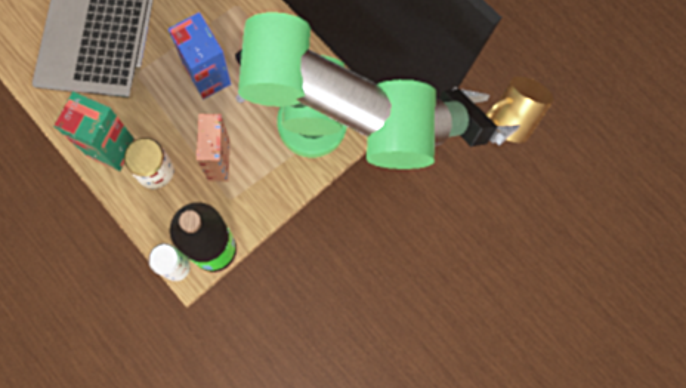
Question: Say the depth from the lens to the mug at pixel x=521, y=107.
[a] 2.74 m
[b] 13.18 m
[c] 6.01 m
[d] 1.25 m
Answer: d

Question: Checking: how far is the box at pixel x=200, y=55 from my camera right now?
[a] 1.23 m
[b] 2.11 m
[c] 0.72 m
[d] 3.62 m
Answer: a

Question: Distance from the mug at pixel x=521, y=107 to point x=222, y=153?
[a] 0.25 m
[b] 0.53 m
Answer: b

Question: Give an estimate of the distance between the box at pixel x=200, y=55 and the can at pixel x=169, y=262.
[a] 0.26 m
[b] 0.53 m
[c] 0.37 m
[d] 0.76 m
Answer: c

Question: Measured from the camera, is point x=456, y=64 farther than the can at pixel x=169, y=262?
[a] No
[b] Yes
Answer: b

